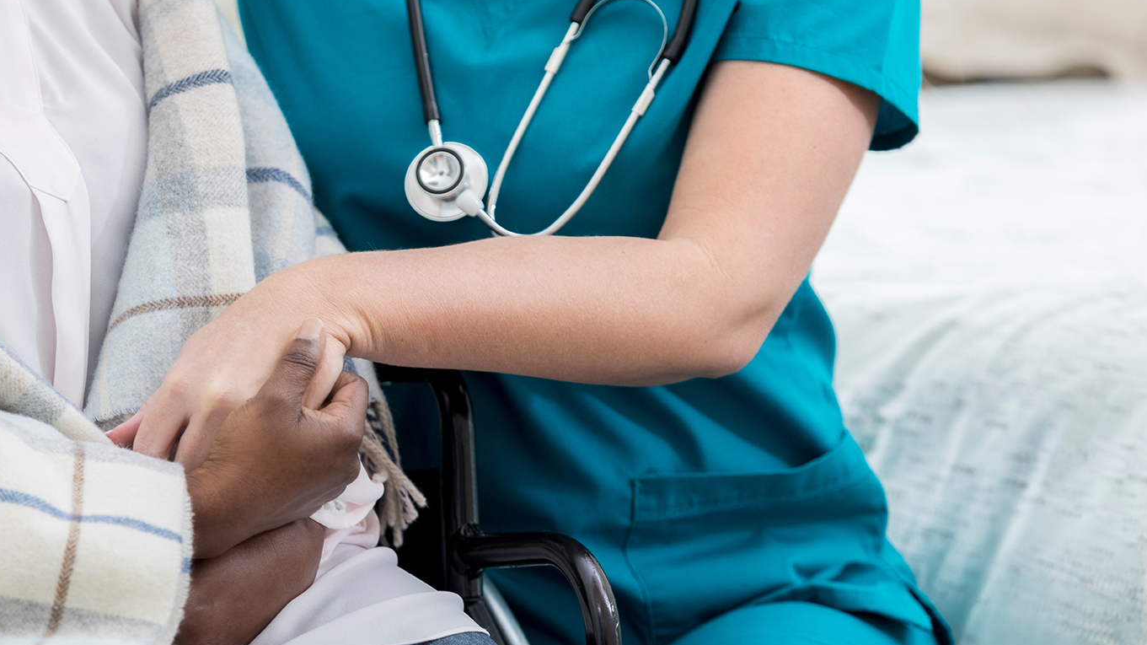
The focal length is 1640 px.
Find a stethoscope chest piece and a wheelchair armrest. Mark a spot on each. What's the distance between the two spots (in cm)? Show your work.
Stethoscope chest piece: pixel (446, 180), depth ≈ 90.2 cm
Wheelchair armrest: pixel (519, 553), depth ≈ 84.5 cm
Offset across the image ≈ 20.2 cm
Depth offset = 90.2 - 84.5 = 5.7 cm
Distance = √(offset across the image² + depth offset²) = √(20.2² + 5.7²) = 21.0 cm
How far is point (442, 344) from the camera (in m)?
0.824
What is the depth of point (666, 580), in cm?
98.2
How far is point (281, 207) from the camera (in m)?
0.883
